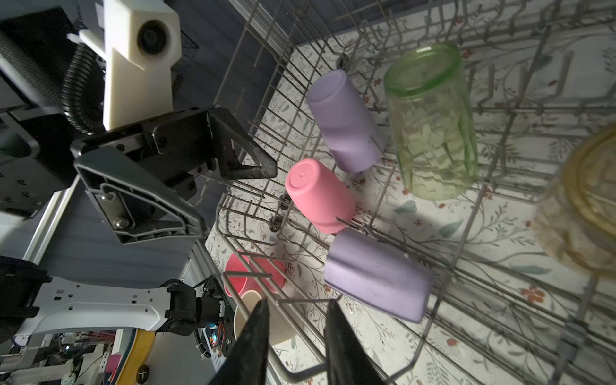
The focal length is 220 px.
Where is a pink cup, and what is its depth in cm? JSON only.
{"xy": [321, 197], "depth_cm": 28.4}
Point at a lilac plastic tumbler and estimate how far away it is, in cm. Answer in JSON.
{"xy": [343, 118], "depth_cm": 27.9}
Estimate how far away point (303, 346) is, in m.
0.369
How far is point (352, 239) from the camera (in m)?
0.256
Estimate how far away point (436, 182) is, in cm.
23.6
